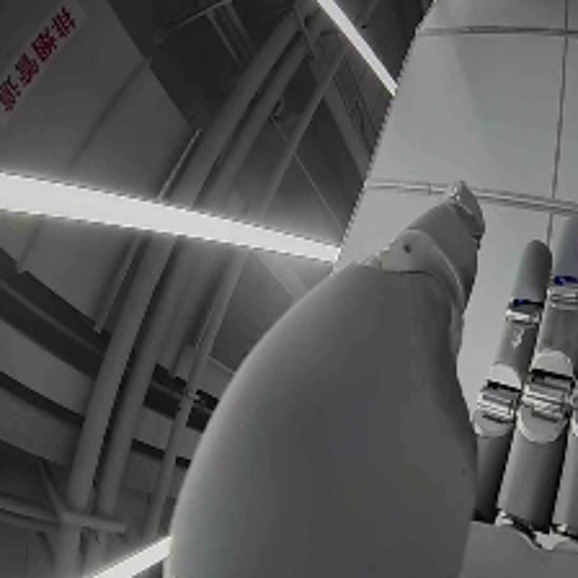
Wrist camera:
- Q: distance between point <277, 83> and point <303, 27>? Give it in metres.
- Approximately 0.37 m
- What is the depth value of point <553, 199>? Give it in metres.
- Approximately 0.94 m
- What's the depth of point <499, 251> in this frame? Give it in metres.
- Approximately 1.01 m
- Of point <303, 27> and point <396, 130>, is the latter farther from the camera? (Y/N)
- N
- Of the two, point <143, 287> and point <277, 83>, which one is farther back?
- Point <277, 83>
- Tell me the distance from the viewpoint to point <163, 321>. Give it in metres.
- Approximately 2.10 m
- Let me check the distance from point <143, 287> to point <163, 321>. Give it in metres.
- Approximately 0.25 m
